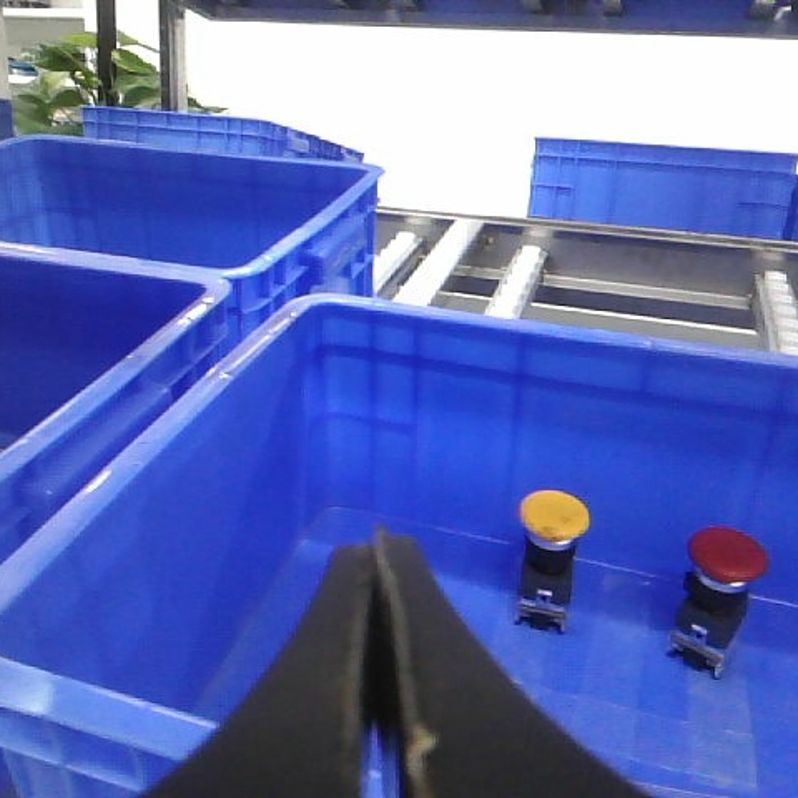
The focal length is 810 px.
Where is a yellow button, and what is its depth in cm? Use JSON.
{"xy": [554, 519], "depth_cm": 43.4}
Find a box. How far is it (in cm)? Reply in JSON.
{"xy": [83, 566], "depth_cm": 29.7}
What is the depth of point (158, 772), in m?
0.211
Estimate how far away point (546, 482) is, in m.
0.478
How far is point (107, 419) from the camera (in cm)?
38.4
